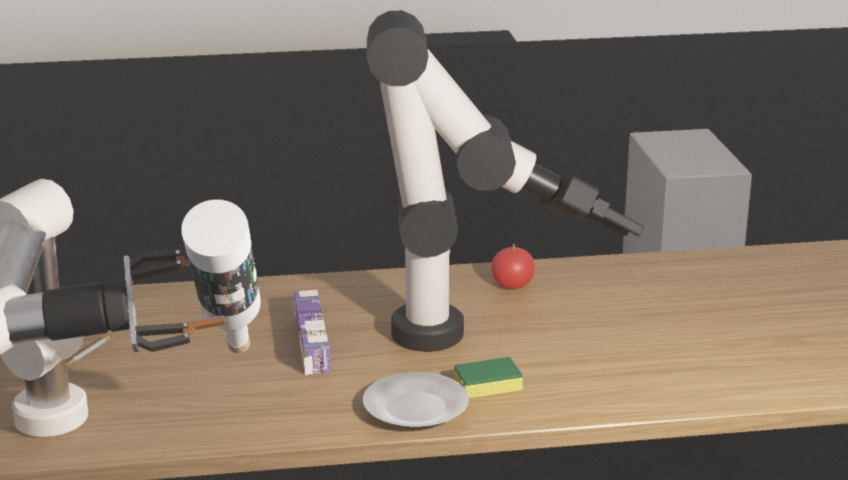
Check whether the distance from the camera to the box located at (311, 332) exceeds 1 metre. Write 1 for yes and 0 for no.
=> 1
Could you tell me how far apart the sponge located at (489, 377) and the box located at (311, 332) really are (metres)? Reply in plain English.
=> Around 0.29 metres.
i need the depth for the point at (569, 191)
Report lengths in metres. Reply in plain English.
=> Roughly 2.10 metres.
